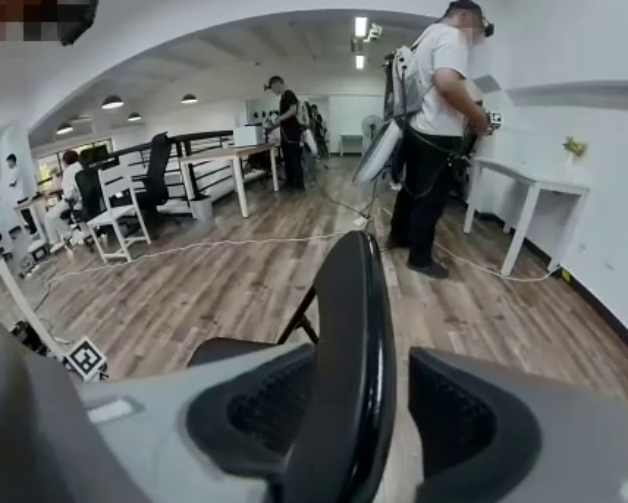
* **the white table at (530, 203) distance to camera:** 0.96 metres.
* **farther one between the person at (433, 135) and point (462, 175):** Point (462, 175).
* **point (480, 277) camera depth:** 1.29 metres.
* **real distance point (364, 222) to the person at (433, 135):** 1.31 metres.
